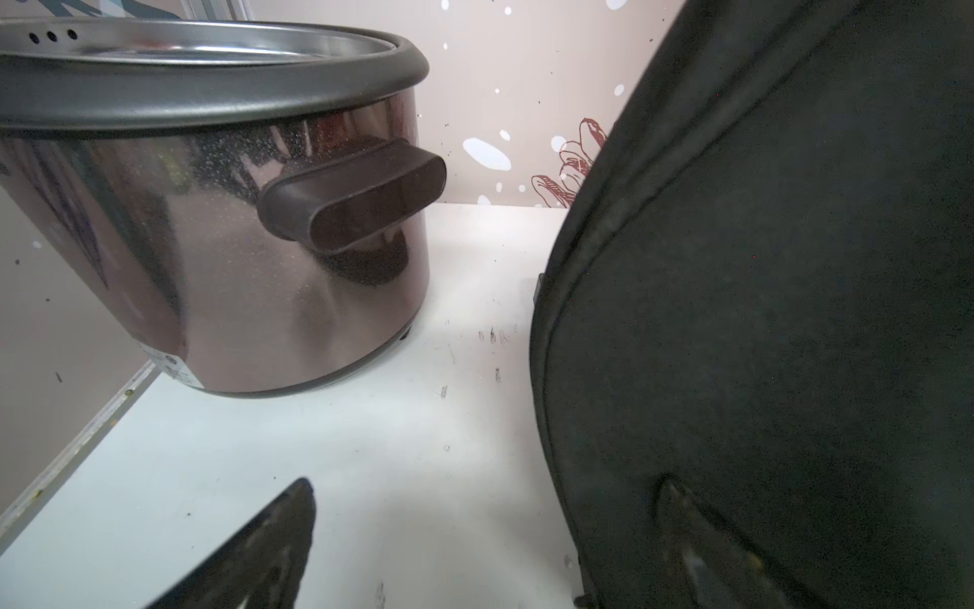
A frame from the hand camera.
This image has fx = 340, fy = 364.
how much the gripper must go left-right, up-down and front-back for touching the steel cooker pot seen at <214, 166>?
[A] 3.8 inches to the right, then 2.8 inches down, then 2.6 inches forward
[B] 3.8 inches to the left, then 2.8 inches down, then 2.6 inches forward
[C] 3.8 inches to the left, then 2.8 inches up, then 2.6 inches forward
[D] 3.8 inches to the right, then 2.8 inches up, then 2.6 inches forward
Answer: C
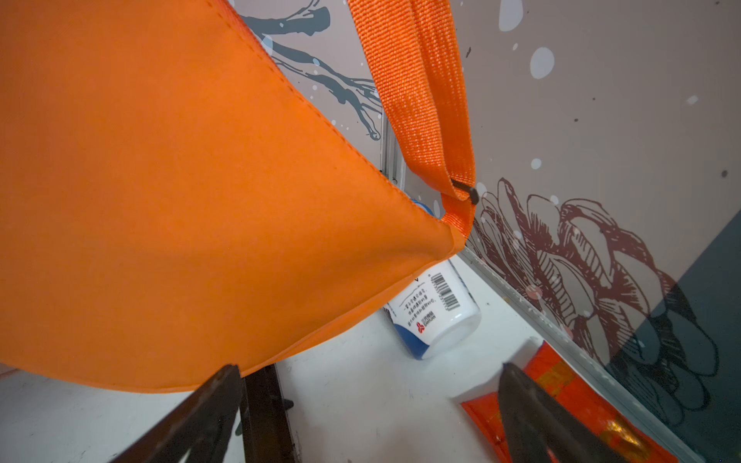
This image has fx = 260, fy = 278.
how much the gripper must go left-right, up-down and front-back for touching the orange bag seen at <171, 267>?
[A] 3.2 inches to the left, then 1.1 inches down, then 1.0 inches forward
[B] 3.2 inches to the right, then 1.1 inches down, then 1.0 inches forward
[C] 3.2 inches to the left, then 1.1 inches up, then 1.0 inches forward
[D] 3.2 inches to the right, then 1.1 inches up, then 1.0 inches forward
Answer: C
